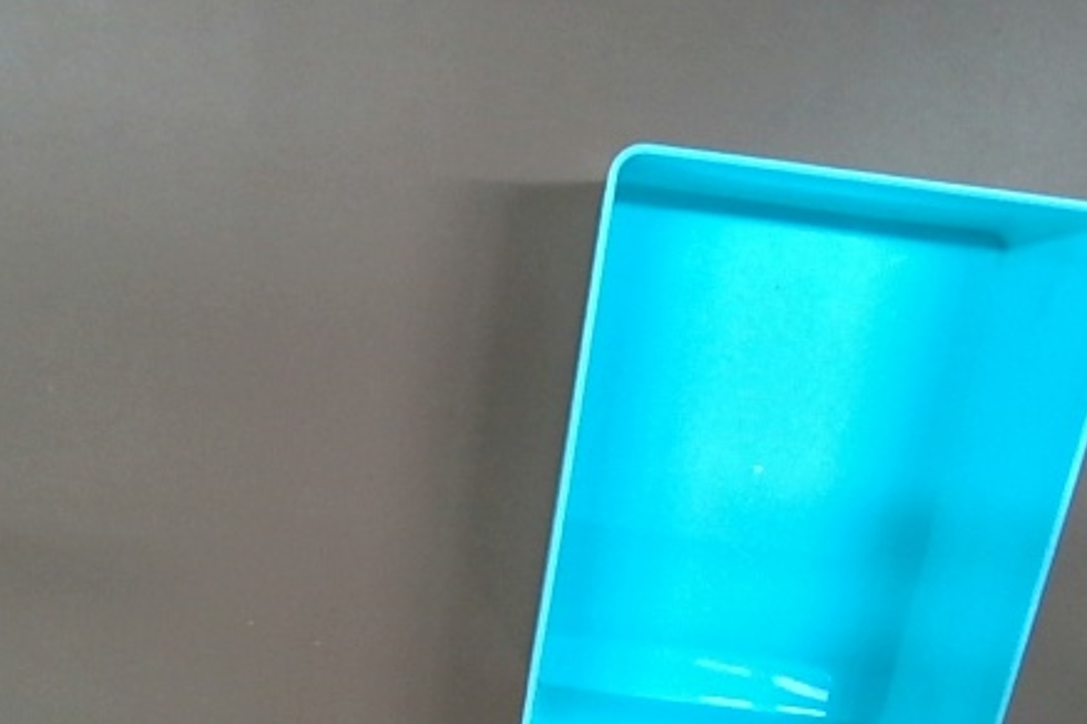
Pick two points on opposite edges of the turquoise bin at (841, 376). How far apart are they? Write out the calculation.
Physical size ~ 25.2 cm
Edges: (566, 455), (1057, 532)
Apparent size = sqrt((1057 - 566)**2 + (532 - 455)**2) = 497 px
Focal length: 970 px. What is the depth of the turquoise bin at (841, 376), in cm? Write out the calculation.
Depth = focal length * physical size / apparent size = 970 * 25.2 / 497 = 49.2 cm
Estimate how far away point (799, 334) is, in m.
0.541
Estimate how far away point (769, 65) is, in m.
0.507
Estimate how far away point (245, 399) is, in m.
0.560
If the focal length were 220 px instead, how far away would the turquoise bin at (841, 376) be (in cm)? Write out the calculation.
Depth = focal length * physical size / apparent size = 220 * 25.2 / 497 = 11.2 cm
